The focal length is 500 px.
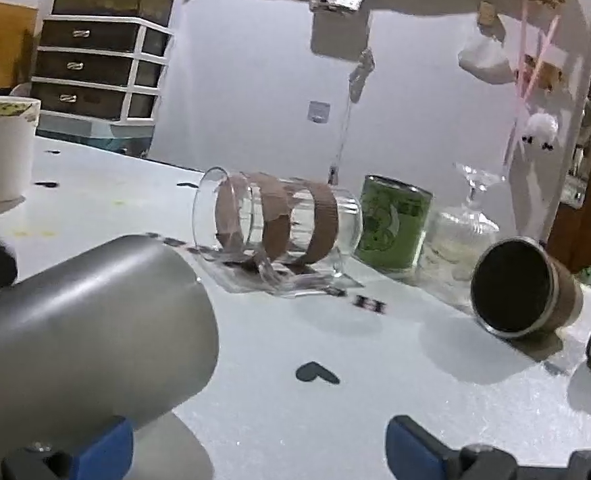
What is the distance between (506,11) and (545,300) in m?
1.008

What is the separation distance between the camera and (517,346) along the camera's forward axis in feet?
1.220

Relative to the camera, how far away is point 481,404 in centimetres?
26.9

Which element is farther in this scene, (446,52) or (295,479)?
(446,52)

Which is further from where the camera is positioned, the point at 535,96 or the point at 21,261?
the point at 535,96

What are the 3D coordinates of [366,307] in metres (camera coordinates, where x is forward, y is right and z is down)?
(0.380, 0.055, 0.051)

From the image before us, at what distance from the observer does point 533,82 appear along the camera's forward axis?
111.0 centimetres

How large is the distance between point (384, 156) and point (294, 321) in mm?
1009

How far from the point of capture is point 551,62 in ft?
3.591

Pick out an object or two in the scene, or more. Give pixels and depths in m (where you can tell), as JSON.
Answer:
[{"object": "white tabletop", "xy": [320, 437], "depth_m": 0.210}, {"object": "dark-lined cup", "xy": [521, 291], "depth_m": 0.407}, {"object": "grey brushed-metal cylindrical cup", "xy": [51, 349]}]

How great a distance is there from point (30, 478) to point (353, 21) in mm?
1309

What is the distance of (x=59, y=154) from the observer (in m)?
0.703

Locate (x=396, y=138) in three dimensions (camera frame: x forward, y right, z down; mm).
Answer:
(1253, 257, -262)

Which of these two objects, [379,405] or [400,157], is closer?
[379,405]

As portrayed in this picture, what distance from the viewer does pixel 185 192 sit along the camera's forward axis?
0.617 metres

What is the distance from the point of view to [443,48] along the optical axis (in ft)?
3.840

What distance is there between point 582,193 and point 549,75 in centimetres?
221.0

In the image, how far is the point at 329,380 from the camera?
261 mm
